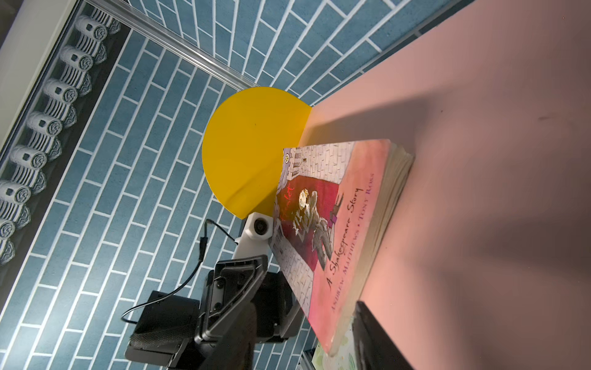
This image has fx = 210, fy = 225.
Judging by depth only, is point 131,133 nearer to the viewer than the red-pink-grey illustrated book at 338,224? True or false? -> False.
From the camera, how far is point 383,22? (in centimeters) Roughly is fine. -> Maybe 30 cm.
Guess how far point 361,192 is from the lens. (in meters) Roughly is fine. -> Its depth is about 0.14 m.
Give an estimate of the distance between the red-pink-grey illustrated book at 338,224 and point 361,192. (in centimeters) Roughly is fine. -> ~3 cm
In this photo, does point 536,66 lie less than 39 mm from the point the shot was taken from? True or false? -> False.
